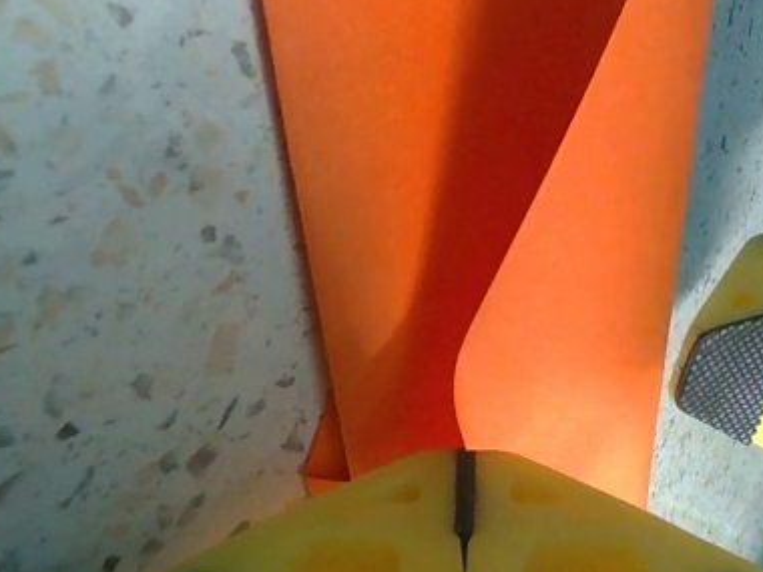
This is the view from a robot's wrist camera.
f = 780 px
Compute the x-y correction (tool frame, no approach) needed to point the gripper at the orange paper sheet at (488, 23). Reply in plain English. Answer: Shift 0.2 centimeters to the right and 5.2 centimeters up.
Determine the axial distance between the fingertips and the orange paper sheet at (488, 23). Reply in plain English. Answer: 1.7 centimeters in the pointing direction.
